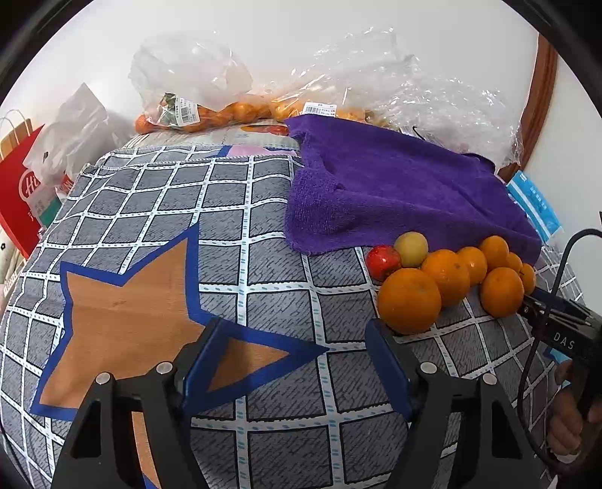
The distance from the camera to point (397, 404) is 6.3 cm.
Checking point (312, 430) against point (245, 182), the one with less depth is point (312, 430).
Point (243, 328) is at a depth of 11.6 cm.
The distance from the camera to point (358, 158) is 26.1 cm.
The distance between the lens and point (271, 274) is 14.0 cm.
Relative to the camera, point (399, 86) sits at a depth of 29.7 cm.
